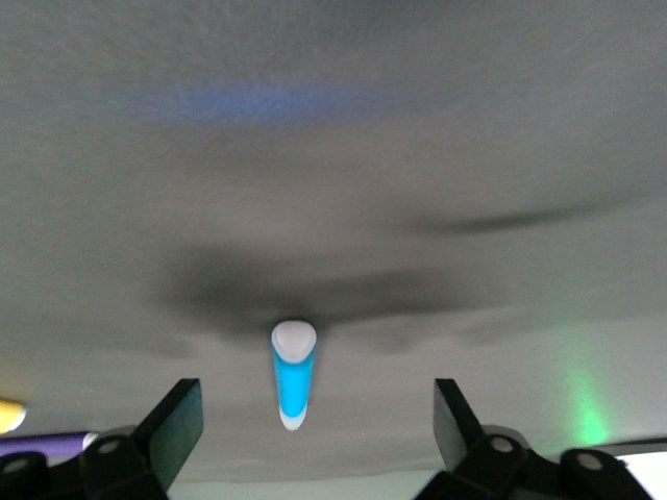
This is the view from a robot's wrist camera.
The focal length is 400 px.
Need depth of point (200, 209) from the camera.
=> 8.9 cm, roughly.
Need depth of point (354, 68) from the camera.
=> 6.2 cm, roughly.
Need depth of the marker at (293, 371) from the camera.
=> 15.0 cm, roughly.
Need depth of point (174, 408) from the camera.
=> 12.9 cm, roughly.
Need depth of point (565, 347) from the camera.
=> 17.3 cm, roughly.
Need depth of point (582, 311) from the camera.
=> 14.2 cm, roughly.
